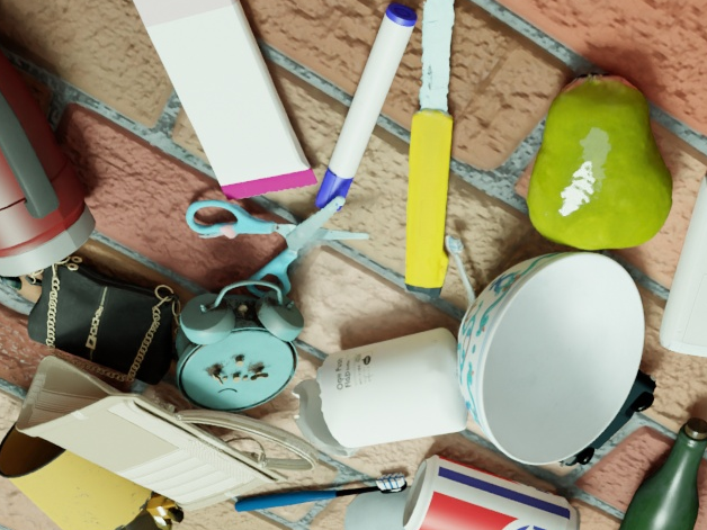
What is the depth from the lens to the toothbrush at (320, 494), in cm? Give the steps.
Edge pixels: (233, 507), (407, 480)
Physical size across the line of sight ≈ 15.3 cm
Size in the image = √((407 − 233)² + (507 − 480)²) = 176 px
Focal length ≈ 1030 px
Depth = focal length × physical size ÷ size in the image = 1030 × 15.3 ÷ 176 = 89.5 cm
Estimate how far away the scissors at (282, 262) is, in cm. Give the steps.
Edge pixels: (199, 235), (369, 235)
Physical size across the line of sight ≈ 11.8 cm
Size in the image = 369 − 199 = 170 px
Depth = focal length × physical size ÷ size in the image = 1030 × 11.8 ÷ 170 = 71.5 cm
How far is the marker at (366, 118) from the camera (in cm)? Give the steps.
Edge pixels: (404, 5), (323, 207)
Physical size across the line of sight ≈ 13.6 cm
Size in the image = √((404 − 323)² + (207 − 5)²) = 218 px
Depth = focal length × physical size ÷ size in the image = 1030 × 13.6 ÷ 218 = 64.3 cm
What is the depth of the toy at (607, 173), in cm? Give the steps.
Edge pixels: (599, 75), (599, 250)
Physical size across the line of sight ≈ 10.6 cm
Size in the image = 250 − 75 = 175 px
Depth = focal length × physical size ÷ size in the image = 1030 × 10.6 ÷ 175 = 62.4 cm
